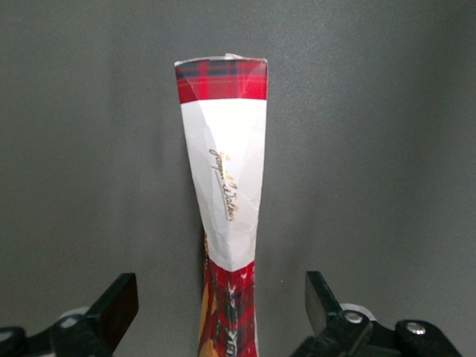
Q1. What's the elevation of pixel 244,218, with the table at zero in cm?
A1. Roughly 10.7 centimeters.

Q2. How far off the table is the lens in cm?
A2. Roughly 23.0 centimeters.

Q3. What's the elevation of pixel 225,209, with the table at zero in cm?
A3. Roughly 10.8 centimeters.

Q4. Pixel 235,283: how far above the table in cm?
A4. Roughly 11.0 centimeters.

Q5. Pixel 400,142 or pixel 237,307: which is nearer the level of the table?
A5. Pixel 400,142.

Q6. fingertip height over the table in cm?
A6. Roughly 7.4 centimeters.

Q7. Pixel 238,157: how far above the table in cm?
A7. Roughly 10.5 centimeters.

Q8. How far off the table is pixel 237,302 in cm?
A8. Roughly 11.0 centimeters.

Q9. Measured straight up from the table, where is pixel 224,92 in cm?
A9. Roughly 10.2 centimeters.

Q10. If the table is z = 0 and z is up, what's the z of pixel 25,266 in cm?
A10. Roughly 0.0 centimeters.

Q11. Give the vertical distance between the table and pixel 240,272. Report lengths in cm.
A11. Roughly 10.8 centimeters.

